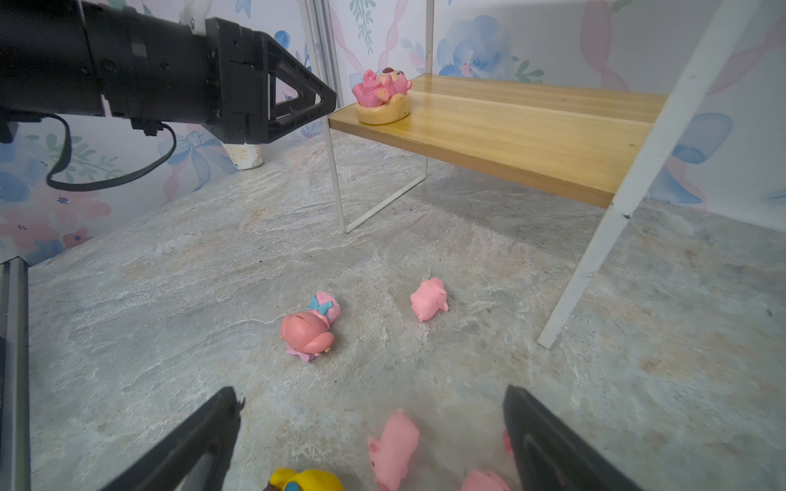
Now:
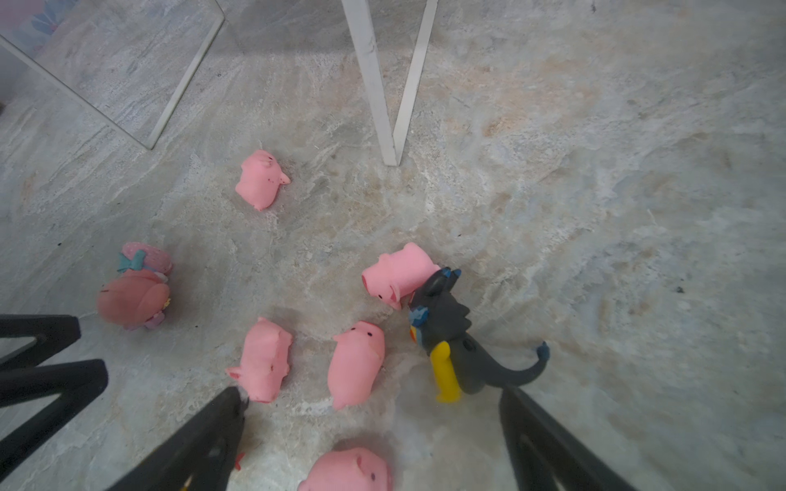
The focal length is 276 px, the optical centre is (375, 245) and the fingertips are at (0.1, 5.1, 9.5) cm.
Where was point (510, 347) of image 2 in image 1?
out of view
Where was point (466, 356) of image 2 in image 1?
out of view
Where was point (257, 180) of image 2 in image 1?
[431, 299]
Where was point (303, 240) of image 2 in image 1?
[446, 364]
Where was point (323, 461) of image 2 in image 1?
out of view
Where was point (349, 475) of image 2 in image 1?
out of view
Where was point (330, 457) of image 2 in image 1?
out of view
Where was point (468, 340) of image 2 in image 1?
out of view
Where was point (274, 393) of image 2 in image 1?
[396, 488]
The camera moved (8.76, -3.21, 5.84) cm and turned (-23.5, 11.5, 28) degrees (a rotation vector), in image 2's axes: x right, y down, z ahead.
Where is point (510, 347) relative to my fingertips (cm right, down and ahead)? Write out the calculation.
Match in image 1: out of view, so can't triangulate
Depth by eye ≈ 17.1 cm
Right of the camera ≈ 8.4 cm
Down from the camera ≈ 5.9 cm
From the fingertips = (right, down, depth) − fingertips = (8.4, 5.9, 17.1) − (0.1, 5.1, 9.5) = (8.3, 0.8, 7.6) cm
Is that point where the fingertips would close? no
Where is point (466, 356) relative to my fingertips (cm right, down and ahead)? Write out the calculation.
Match in image 1: out of view, so can't triangulate
Depth by eye ≈ 14.2 cm
Right of the camera ≈ 4.7 cm
Down from the camera ≈ 5.4 cm
From the fingertips = (right, down, depth) − fingertips = (4.7, 5.4, 14.2) − (0.1, 5.1, 9.5) = (4.6, 0.3, 4.7) cm
Is that point where the fingertips would close? no
